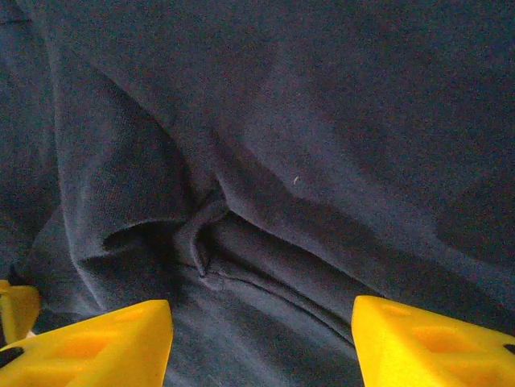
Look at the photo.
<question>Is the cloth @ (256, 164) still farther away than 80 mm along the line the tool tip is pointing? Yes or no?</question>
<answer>No.</answer>
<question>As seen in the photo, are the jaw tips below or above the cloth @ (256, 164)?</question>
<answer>Below.</answer>
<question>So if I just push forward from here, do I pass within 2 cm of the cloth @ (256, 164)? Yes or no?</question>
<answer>No.</answer>
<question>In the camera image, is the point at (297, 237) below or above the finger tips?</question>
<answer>Above.</answer>
